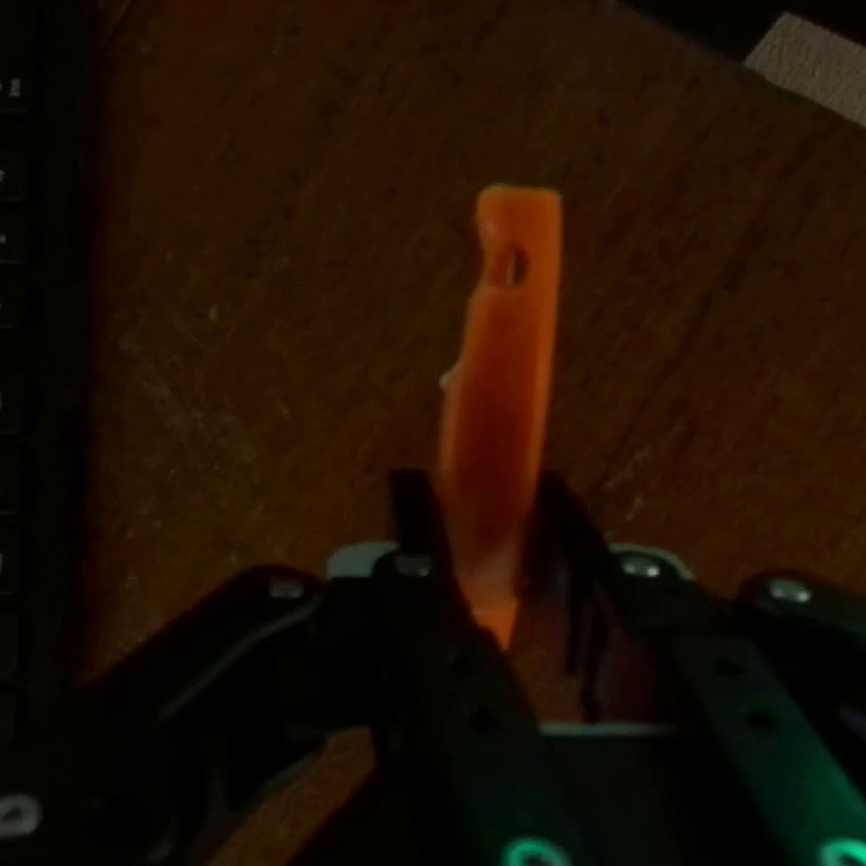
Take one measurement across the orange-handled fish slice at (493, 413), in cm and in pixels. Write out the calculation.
Real span ~ 1.8 cm
Edge pixels: (444, 408), (545, 420)
Span in pixels = sqrt((545 - 444)**2 + (420 - 408)**2) = 102 px
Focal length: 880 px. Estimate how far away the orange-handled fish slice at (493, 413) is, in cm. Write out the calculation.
Distance = focal length * real span / span in pixels = 880 * 1.8 / 102 = 15.5 cm
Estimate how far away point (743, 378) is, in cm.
25.2
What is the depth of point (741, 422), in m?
0.252
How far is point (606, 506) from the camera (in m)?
0.256
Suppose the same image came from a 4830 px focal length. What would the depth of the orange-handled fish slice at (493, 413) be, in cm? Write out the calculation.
Distance = focal length * real span / span in pixels = 4830 * 1.8 / 102 = 85.2 cm
